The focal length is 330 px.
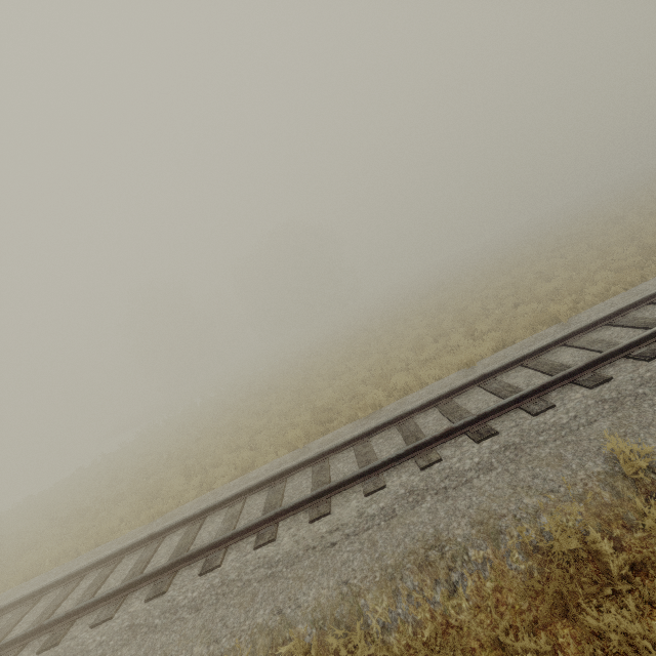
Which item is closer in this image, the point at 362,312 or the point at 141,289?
the point at 362,312

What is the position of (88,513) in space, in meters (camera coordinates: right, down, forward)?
(-9.63, 7.45, 13.20)

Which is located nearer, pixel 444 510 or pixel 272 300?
pixel 444 510

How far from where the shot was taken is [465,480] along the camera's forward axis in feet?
17.0

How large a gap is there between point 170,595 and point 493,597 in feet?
17.2

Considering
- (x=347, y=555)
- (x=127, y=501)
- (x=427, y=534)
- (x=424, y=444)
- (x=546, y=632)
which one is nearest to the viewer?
(x=546, y=632)

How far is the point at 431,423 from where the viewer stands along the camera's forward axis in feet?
23.2

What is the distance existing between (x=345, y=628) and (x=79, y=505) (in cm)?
1746

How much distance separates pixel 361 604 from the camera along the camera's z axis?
4.18 metres

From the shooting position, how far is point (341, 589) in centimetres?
439

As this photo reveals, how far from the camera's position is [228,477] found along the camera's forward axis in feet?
34.9

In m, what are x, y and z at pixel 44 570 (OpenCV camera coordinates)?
(-9.09, 7.77, 10.52)

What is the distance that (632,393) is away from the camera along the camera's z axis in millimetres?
5223

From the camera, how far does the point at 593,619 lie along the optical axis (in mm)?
3135

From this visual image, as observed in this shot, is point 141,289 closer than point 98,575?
No

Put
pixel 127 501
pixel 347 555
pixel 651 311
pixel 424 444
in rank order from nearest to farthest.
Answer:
pixel 347 555
pixel 424 444
pixel 651 311
pixel 127 501

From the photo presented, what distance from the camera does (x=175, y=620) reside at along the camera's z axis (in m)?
5.25

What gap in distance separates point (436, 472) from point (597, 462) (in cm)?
220
